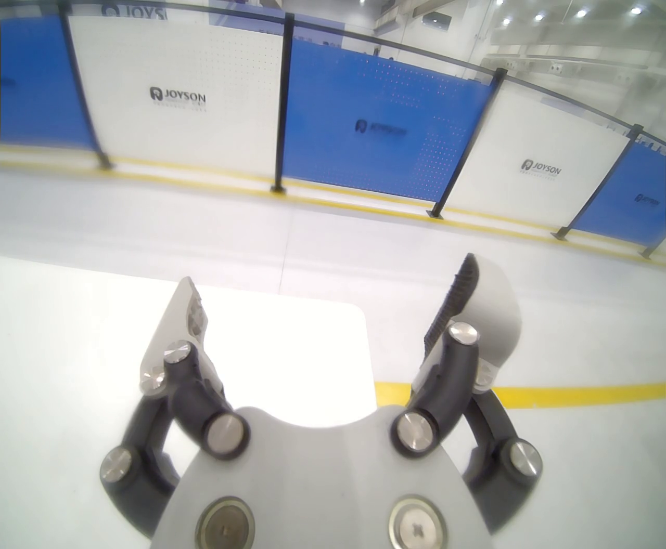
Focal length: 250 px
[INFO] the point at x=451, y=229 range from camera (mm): 2073
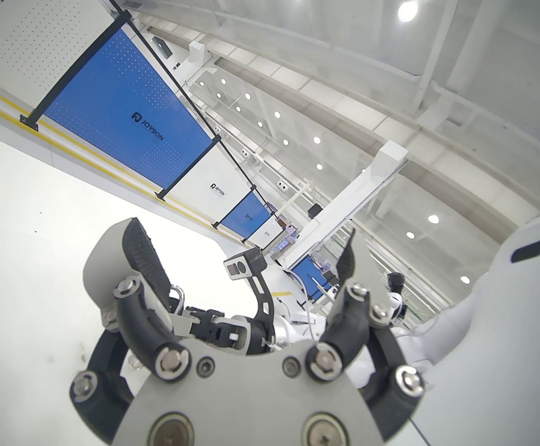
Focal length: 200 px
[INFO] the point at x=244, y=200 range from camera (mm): 3975
